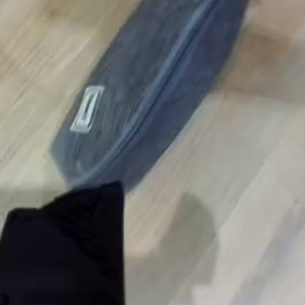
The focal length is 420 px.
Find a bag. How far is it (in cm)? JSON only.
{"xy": [151, 65], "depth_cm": 29.7}
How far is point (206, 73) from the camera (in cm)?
34.3
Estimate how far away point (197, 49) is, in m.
0.308
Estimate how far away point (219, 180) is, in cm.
38.6
